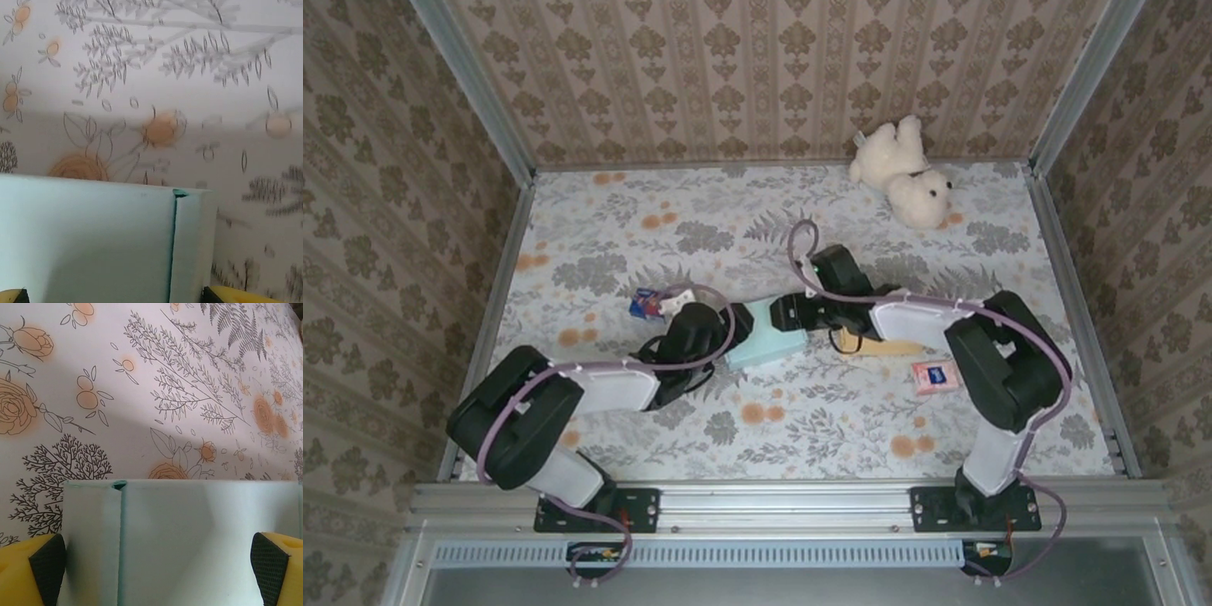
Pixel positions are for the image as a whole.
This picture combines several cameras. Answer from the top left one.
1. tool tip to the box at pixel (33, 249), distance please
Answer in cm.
3.3
